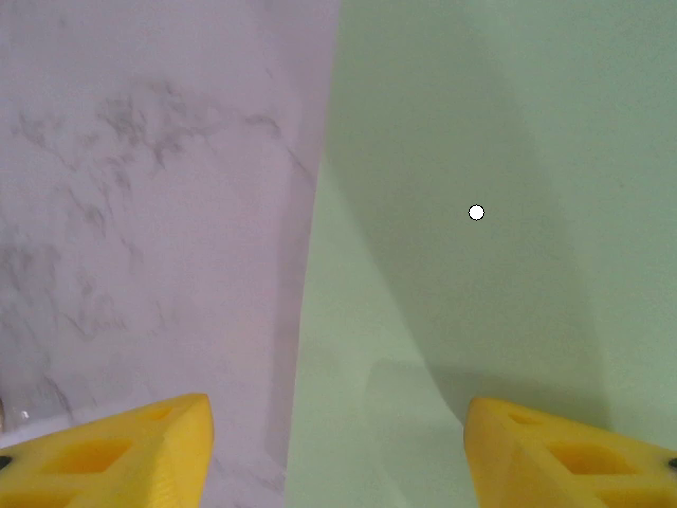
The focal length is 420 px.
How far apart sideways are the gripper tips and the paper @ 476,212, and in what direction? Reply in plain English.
Should be 3 cm to the right.
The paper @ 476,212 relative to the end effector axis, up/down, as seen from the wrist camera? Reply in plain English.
Approximately 4 cm up.
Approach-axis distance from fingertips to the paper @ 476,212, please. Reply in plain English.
It's 2 cm.
